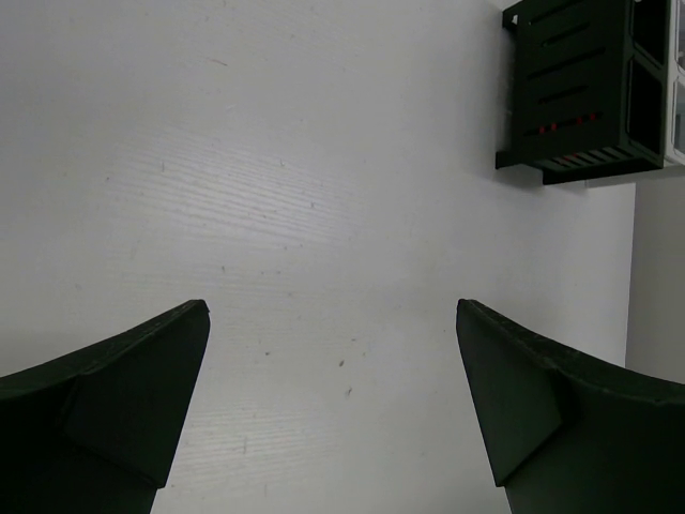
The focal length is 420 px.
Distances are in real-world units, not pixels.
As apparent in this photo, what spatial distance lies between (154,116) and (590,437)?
29.2cm

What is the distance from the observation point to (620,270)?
66.3cm

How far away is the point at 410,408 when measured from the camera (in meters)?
0.41

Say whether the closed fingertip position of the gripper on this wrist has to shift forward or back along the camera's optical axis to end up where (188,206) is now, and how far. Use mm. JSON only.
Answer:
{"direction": "forward", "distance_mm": 137}

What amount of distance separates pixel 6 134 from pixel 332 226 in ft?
0.72

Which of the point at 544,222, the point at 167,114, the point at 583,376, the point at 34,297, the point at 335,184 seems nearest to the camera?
the point at 583,376

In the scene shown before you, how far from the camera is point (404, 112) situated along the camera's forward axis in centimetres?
39.8

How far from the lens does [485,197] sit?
46.8 cm

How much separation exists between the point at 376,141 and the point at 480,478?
1.261 ft

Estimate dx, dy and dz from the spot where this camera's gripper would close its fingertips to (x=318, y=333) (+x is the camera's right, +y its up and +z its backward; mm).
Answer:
(-17, -42, -197)

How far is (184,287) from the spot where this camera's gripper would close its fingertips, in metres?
0.17

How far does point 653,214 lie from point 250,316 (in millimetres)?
737

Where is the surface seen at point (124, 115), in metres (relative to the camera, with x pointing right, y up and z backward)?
(-0.140, 0.094, -0.264)

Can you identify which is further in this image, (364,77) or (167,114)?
(364,77)

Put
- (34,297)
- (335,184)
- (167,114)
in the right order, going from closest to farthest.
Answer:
(34,297), (167,114), (335,184)

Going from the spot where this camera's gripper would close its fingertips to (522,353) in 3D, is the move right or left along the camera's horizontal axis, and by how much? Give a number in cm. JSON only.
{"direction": "right", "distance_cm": 4.6}

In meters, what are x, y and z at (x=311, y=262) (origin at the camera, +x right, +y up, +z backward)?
(-0.027, 0.000, -0.343)

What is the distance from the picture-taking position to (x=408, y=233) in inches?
15.83

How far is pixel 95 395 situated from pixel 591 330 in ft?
2.21

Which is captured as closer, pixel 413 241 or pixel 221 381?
pixel 221 381

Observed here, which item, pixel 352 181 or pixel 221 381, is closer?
pixel 221 381

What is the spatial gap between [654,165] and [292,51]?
375mm

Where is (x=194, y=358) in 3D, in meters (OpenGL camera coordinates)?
(-0.050, -0.032, -0.139)

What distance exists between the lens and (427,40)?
0.41 m

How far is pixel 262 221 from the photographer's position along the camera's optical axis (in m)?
0.32

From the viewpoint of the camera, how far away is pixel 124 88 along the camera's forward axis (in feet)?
0.86

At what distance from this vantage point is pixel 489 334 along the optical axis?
0.381 feet
